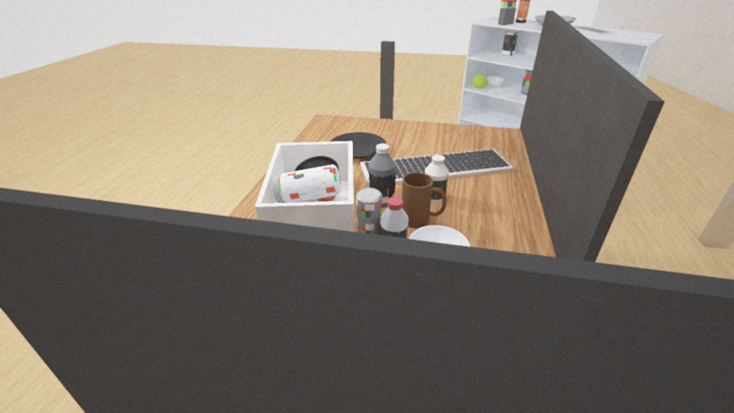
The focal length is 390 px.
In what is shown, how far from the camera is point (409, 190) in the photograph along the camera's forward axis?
0.868 m

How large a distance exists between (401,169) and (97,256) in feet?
2.769

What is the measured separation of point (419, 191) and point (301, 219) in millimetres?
266

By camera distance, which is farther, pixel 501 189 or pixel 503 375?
pixel 501 189

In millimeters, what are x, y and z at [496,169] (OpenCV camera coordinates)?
(378, -108, 1125)

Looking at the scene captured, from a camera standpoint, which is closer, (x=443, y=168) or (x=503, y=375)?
(x=503, y=375)

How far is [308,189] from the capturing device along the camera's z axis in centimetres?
84.7

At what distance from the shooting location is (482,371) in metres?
0.354

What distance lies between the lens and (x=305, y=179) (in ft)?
2.774

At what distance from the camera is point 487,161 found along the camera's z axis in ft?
3.808

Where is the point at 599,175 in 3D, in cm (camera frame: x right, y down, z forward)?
(39.1, -5.2, 65.2)

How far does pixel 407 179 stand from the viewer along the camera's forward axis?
911 mm

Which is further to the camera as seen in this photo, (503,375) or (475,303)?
(503,375)

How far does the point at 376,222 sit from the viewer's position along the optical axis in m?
0.812

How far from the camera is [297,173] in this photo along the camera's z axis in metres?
0.860

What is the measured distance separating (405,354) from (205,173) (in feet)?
7.707

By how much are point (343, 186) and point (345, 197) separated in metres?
0.055
